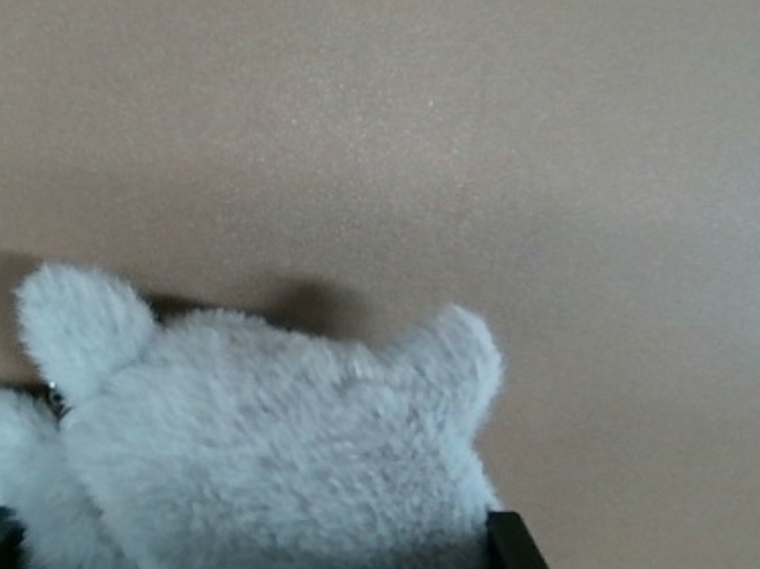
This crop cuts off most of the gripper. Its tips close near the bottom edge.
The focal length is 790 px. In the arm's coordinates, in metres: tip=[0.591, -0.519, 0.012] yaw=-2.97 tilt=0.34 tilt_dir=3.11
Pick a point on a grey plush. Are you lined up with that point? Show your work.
Grey plush: pixel (263, 537)
Spot straight below the gripper: (257, 558)
Offset right in the picture ~ -0.008 m
Offset up in the picture ~ 0.024 m
Picture right, in the arm's axes = (cos(yaw), sin(yaw)) = (cos(-2.97), sin(-2.97)) = (-0.985, -0.171)
Picture up, in the arm's axes = (-sin(yaw), cos(yaw)) = (0.171, -0.985)
Move = offset right * picture right + offset up * picture up = -0.008 * (-0.985, -0.171) + 0.024 * (0.171, -0.985) = (0.012, -0.022) m
Goal = tip + move = (0.591, -0.519) + (0.012, -0.022) = (0.603, -0.541) m
Distance to move = sqrt(0.012**2 + (-0.022)**2) = 0.025 m
Lined up (within 0.02 m)? 0.025 >= 0.02, so no
